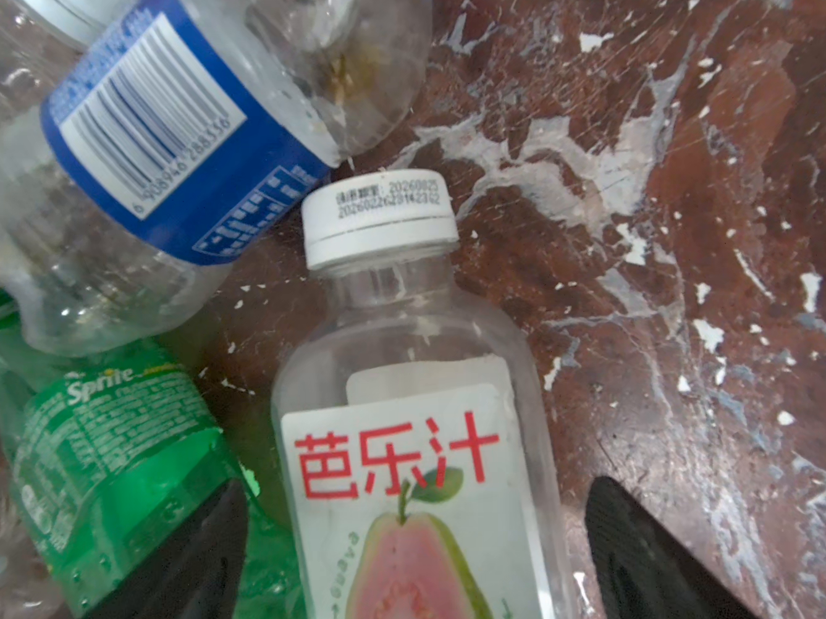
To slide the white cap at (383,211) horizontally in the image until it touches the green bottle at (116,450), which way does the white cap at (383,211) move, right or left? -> Left.
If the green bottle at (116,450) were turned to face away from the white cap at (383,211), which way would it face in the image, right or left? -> Left.
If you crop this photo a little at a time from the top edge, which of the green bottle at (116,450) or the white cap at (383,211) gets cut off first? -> The white cap.
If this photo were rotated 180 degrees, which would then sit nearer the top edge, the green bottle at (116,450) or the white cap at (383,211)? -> The green bottle.
